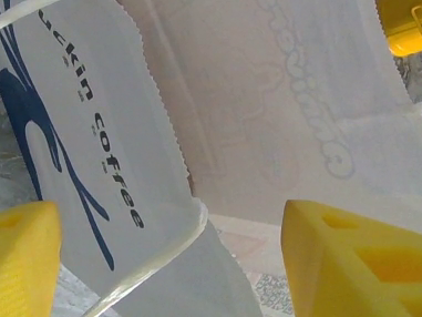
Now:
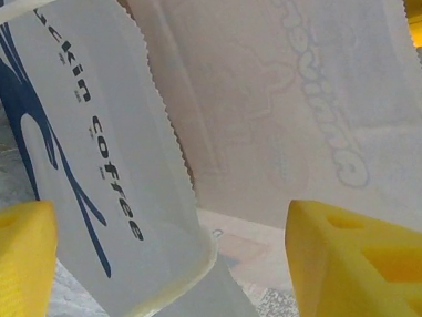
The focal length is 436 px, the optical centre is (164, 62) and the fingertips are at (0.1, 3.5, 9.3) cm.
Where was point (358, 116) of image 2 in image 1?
[341, 109]
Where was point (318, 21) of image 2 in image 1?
[302, 23]
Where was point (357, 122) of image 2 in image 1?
[340, 114]
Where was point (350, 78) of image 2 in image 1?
[332, 73]
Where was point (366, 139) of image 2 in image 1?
[349, 129]
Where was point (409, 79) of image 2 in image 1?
[383, 71]
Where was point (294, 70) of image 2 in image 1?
[282, 69]
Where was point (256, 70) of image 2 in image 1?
[248, 72]
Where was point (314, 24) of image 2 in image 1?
[298, 26]
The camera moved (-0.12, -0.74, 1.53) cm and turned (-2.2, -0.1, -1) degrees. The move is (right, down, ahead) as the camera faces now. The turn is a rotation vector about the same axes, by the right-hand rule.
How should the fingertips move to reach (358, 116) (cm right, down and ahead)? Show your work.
Same point in image 1: (341, 109)
Lens distortion: small
Without the rotation = (341, 109) rotated by (2.2, 0.1, 1) degrees = (341, 95)
Disparity in y = 95 - 116 = -21 px
Pixels from centre = 95 - 62 = 33 px
Depth = (focal length * move down - pixels from centre * move ahead) / disparity = (436 * (-0.74) - 33 * 1.53) / (-21) = (-322.64 - 50.49) / (-21) = -373.13 / (-21) = 17.8 cm
Right of the camera = (x - centre x) * depth / focal length = (358 - 164) * 17.8 / 436 = 7.9 cm
Down from the camera = (y - centre y) * depth / focal length = (116 - 62) * 17.8 / 436 = 2.2 cm
From the fingertips = (right, down, depth) - fingertips = (7.9, 2.2, 17.8) - (0.1, 3.5, 9.3) = (7.8, -1.3, 8.5) cm
If I closed now, would that point be between the fingertips? no
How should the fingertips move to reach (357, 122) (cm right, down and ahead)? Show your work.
Same point in image 1: (340, 114)
Lens distortion: small
Without the rotation = (340, 114) rotated by (2.2, 0.1, 1) degrees = (339, 100)
Disparity in y = 100 - 122 = -22 px
Pixels from centre = 100 - 62 = 38 px
Depth = (focal length * move down - pixels from centre * move ahead) / disparity = (436 * (-0.74) - 38 * 1.53) / (-22) = (-322.64 - 58.14) / (-22) = -380.78 / (-22) = 17.3 cm
Right of the camera = (x - centre x) * depth / focal length = (357 - 164) * 17.3 / 436 = 7.7 cm
Down from the camera = (y - centre y) * depth / focal length = (122 - 62) * 17.3 / 436 = 2.4 cm
From the fingertips = (right, down, depth) - fingertips = (7.7, 2.4, 17.3) - (0.1, 3.5, 9.3) = (7.6, -1.1, 8.0) cm
If I closed now, would that point be between the fingertips? no
